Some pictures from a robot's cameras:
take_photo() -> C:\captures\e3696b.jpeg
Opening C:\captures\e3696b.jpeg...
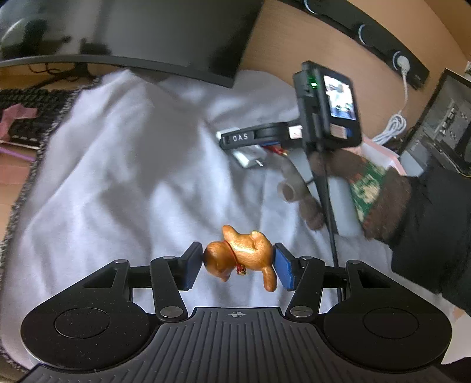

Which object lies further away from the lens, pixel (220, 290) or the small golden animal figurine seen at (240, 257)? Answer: pixel (220, 290)
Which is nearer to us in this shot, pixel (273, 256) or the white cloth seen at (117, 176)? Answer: pixel (273, 256)
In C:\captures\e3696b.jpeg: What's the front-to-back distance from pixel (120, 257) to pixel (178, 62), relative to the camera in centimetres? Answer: roughly 14.7 centimetres
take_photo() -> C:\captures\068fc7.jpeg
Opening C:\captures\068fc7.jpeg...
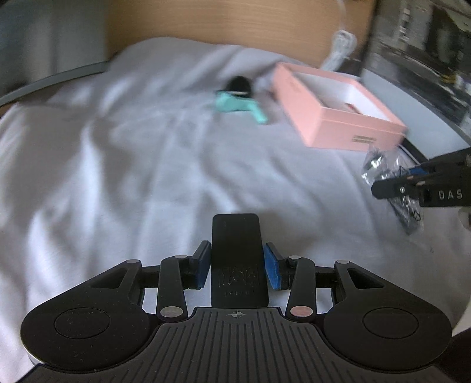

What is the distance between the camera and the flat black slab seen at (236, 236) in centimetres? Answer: roughly 15.6 centimetres
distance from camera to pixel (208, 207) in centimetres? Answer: roughly 19.7 centimetres
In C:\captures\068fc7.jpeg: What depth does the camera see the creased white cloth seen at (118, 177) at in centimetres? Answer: roughly 20.4 centimetres
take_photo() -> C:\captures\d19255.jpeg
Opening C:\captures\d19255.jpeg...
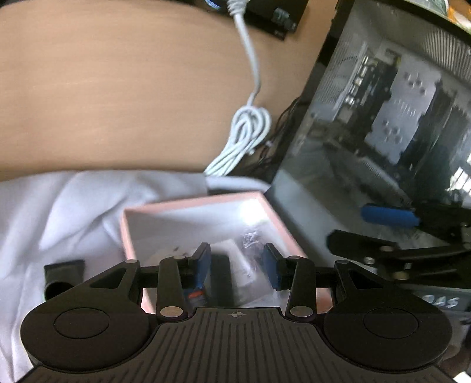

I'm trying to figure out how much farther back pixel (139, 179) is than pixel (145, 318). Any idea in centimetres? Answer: roughly 19.4 centimetres
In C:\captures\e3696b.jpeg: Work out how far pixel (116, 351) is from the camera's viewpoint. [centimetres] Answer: roughly 4.0 centimetres
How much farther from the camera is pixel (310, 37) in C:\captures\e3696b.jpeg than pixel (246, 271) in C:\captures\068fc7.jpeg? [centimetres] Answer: 25.3 centimetres
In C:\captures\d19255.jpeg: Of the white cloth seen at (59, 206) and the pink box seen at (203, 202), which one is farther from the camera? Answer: the pink box
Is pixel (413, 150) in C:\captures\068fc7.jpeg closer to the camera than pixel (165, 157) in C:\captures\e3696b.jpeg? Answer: no
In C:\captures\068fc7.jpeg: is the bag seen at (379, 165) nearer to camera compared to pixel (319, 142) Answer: yes
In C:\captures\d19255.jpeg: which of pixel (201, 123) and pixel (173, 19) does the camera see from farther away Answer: pixel (201, 123)
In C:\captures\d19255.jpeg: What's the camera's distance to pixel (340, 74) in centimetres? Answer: roughly 21.2 centimetres
